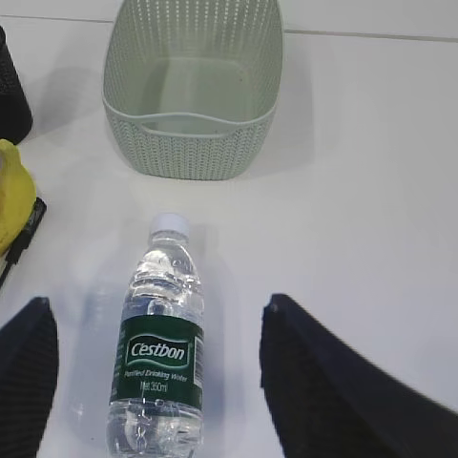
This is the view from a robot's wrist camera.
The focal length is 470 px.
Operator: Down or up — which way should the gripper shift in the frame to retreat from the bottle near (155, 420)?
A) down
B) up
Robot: B
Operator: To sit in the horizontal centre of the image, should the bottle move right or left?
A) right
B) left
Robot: A
